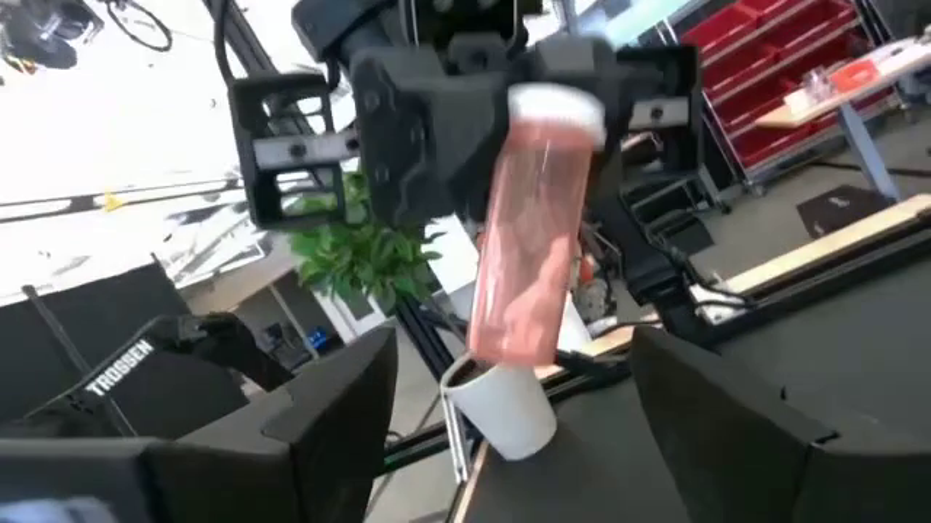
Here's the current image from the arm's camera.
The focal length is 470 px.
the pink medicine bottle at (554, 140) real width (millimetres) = 22
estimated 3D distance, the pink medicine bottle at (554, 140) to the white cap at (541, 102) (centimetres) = 1.0
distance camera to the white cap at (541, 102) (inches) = 4.4
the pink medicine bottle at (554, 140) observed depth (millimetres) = 109
